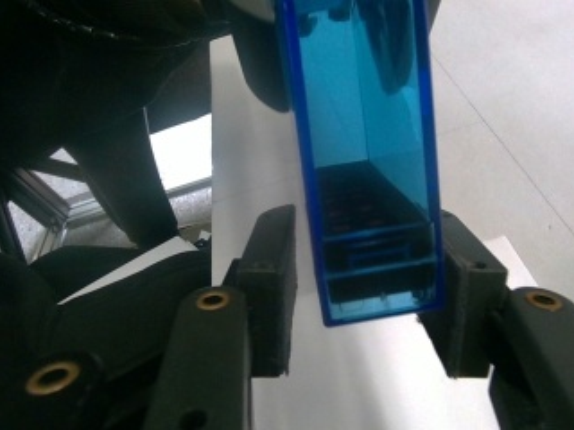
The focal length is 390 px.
Straight-line distance, the surface at (142, 260) to the surface at (40, 174): 1329 millimetres.
A string stretched from the surface at (485, 60) to the surface at (556, 251) would measure 179 millimetres.
The distance between the camera and the surface at (556, 251) comes out to 185 millimetres.
The surface at (43, 312) sits 258 millimetres from the camera.
The distance between the camera and the surface at (384, 255) comes out to 74 millimetres.
Comparing how far the surface at (142, 260) and the surface at (40, 174) are from the camera, the farther is the surface at (40, 174).
The Euclidean distance from the surface at (384, 255) to the surface at (43, 312) measures 257 millimetres.
